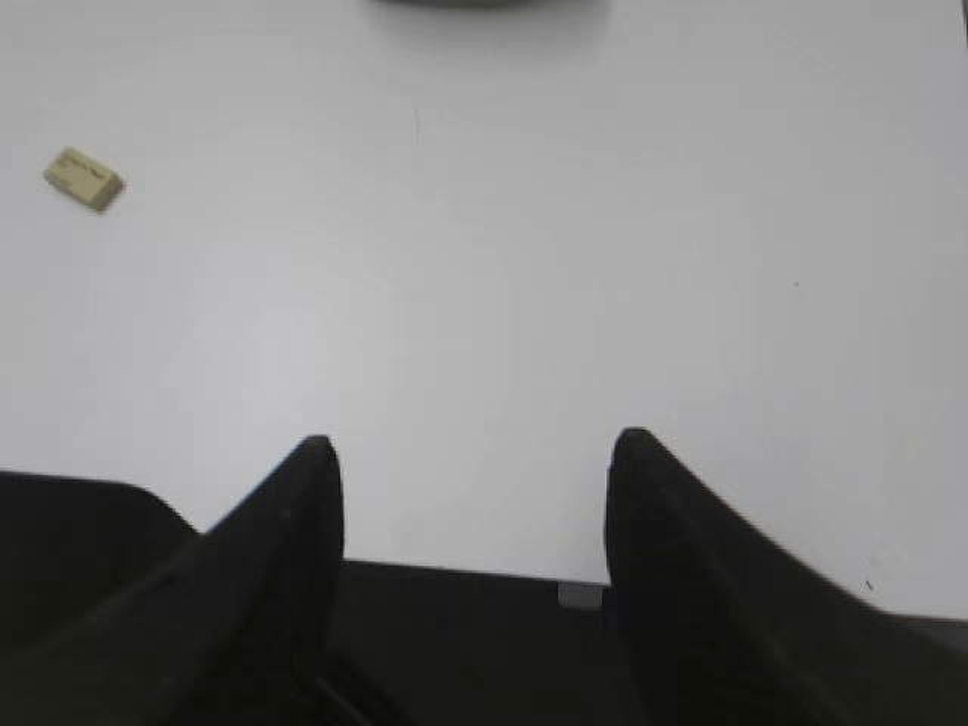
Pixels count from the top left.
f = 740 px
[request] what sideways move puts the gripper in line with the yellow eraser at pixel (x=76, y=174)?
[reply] left: 20.0 centimeters
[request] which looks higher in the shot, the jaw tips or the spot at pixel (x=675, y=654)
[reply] the jaw tips
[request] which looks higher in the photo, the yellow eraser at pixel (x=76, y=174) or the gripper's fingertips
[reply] the yellow eraser at pixel (x=76, y=174)
